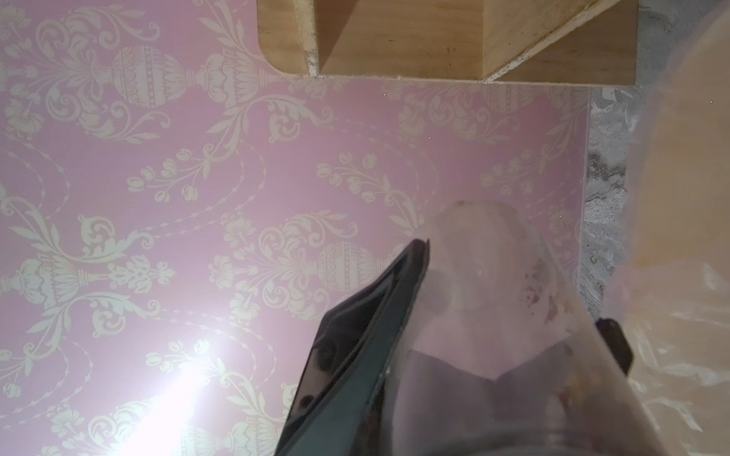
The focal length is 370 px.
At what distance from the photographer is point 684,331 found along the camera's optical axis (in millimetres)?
162

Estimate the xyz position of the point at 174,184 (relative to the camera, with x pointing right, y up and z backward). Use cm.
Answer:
(-28.8, 6.3, -58.9)

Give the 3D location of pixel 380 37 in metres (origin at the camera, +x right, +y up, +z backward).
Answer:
(0.020, 0.209, -0.437)

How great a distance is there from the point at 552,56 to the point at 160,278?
64.1cm

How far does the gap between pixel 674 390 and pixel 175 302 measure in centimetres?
63.6

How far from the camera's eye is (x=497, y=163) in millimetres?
630

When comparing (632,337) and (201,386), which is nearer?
(632,337)

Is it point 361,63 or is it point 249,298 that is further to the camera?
point 249,298

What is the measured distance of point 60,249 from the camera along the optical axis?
590 millimetres

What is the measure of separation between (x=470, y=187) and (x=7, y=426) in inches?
32.30

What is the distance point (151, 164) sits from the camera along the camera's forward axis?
1.908ft

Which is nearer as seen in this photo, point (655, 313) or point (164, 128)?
point (655, 313)

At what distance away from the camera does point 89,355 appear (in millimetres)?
620

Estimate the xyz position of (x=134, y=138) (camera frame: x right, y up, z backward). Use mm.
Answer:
(-338, 124, -573)

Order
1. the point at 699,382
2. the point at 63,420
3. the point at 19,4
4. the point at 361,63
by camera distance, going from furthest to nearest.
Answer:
the point at 63,420 > the point at 19,4 > the point at 361,63 > the point at 699,382

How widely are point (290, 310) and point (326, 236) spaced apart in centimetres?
13.2

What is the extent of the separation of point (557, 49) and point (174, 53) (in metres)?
0.531

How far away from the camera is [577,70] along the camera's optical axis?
0.468 metres

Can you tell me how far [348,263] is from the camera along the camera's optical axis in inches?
24.95

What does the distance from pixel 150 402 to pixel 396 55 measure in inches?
24.93

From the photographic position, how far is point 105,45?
550mm

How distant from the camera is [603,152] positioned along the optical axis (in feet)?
1.758

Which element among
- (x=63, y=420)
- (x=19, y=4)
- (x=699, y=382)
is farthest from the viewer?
(x=63, y=420)
